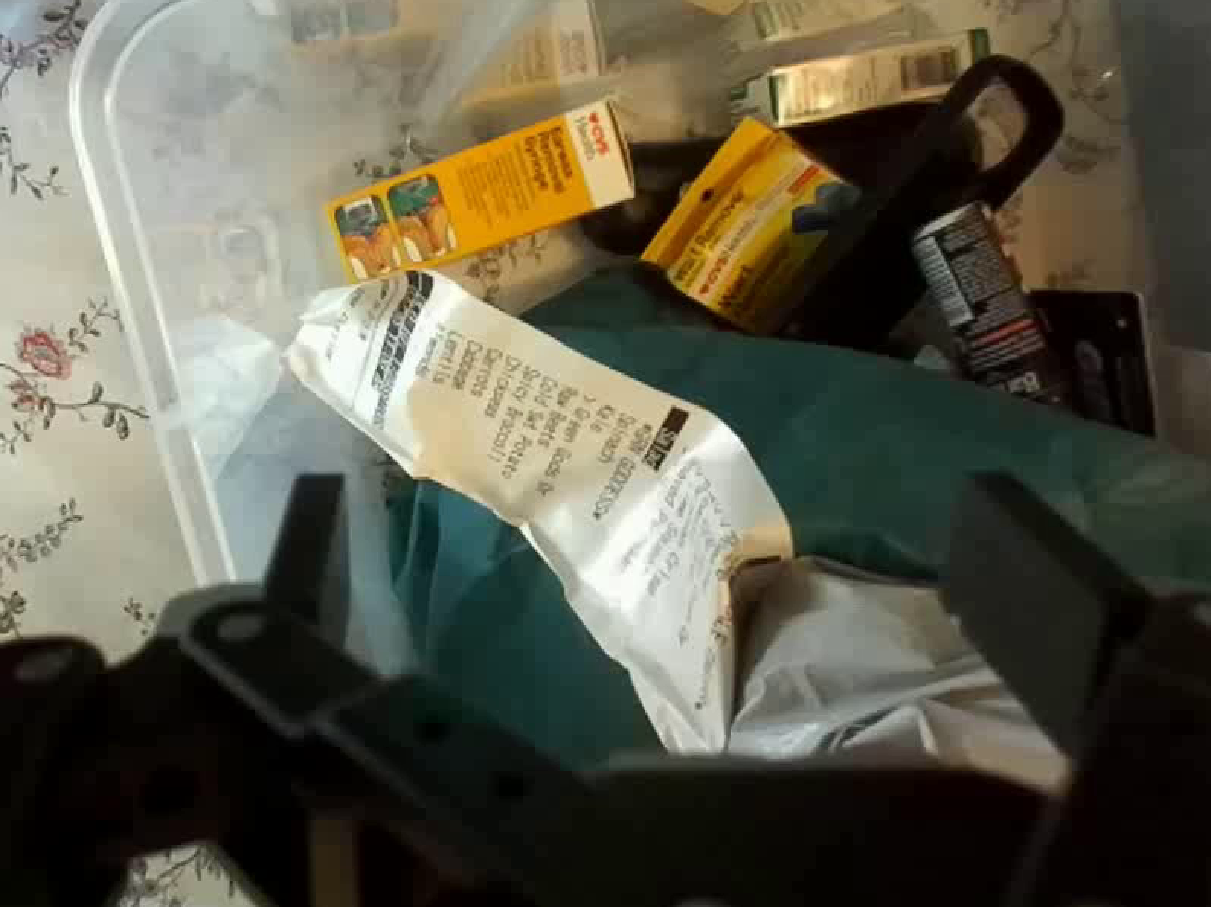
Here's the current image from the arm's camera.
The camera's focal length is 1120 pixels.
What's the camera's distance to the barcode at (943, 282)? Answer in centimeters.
Looks like 47.9 cm.

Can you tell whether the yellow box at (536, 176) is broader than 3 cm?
Yep.

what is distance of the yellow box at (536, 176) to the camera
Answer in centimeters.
The yellow box at (536, 176) sits about 47.6 cm away.

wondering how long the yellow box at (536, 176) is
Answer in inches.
Roughly 5.2 in at its longest.

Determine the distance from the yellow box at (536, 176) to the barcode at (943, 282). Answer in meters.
Close to 0.180 m.

